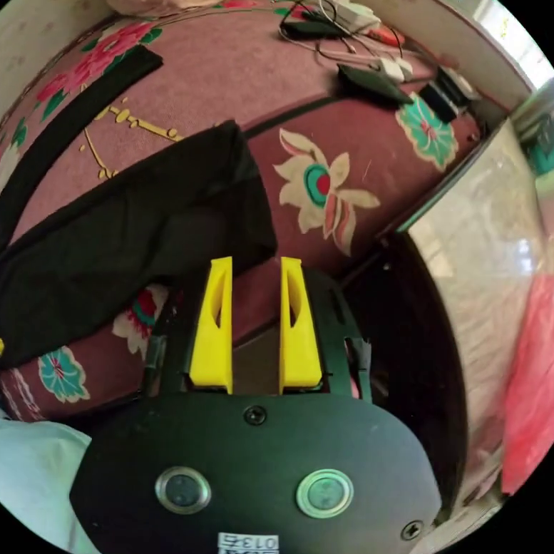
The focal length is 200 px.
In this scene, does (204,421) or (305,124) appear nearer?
(204,421)

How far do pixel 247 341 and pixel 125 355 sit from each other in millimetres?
181

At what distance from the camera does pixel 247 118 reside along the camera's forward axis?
9.06 inches

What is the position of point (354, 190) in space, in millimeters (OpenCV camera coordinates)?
(106, -113, 243)

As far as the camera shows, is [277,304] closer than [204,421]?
No

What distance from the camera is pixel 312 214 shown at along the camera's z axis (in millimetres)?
240

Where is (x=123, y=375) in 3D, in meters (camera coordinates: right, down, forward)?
(-0.224, 0.154, 0.226)

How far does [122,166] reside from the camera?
0.219m

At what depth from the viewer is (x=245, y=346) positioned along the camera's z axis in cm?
25.6

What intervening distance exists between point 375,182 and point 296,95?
0.603 feet

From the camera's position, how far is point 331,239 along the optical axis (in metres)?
0.243

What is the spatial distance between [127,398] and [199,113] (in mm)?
462

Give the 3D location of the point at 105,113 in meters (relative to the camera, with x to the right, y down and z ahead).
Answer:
(-0.338, -0.327, 0.217)

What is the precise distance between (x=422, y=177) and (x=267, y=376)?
385 millimetres

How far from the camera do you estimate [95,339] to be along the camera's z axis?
22.1 centimetres

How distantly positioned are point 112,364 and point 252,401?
314mm

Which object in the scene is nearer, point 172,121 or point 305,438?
point 305,438

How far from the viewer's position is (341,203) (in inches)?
9.54

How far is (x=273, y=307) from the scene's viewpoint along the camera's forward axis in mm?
247

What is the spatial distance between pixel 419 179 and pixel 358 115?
0.459 ft

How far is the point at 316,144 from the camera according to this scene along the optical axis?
0.238 metres
